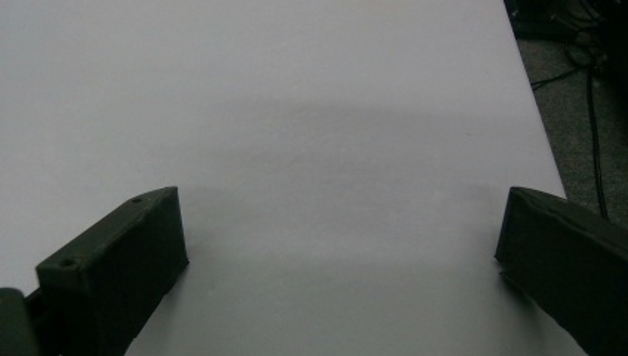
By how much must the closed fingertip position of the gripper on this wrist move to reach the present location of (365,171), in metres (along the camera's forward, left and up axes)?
(0.007, -0.010, 0.009)

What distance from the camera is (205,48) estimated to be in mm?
143

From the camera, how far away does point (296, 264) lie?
104 millimetres

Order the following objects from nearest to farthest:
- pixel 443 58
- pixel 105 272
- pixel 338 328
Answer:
pixel 105 272
pixel 338 328
pixel 443 58

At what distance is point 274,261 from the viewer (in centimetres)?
10.5

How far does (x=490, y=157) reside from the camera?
0.402 ft

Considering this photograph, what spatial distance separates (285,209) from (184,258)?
0.04 meters

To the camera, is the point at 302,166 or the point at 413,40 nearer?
the point at 302,166

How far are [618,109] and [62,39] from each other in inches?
47.30

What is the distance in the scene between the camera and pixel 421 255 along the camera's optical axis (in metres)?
0.11

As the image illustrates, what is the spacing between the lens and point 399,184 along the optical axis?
11.7cm

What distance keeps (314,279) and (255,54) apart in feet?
0.32

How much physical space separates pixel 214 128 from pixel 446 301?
103mm

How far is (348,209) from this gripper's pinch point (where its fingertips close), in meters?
0.006

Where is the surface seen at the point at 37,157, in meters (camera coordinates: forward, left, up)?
(0.119, 0.103, 0.007)

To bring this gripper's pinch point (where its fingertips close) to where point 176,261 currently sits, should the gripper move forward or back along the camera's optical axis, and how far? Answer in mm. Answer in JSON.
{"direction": "back", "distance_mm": 29}

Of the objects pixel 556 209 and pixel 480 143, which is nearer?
pixel 556 209

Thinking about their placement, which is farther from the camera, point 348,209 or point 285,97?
point 285,97

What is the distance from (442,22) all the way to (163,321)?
16.6cm

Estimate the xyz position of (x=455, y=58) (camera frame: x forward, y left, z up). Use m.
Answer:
(0.144, -0.064, 0.054)

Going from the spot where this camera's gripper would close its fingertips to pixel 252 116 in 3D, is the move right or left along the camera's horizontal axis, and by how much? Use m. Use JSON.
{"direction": "left", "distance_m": 0.033}

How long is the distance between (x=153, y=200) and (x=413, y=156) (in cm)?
9.0

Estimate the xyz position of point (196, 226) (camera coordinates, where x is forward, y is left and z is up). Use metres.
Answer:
(0.108, 0.039, -0.016)

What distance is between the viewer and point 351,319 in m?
0.10

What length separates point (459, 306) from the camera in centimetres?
9.5

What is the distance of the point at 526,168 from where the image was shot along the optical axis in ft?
0.40

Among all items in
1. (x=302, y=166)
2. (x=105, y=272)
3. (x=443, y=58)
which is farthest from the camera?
(x=443, y=58)
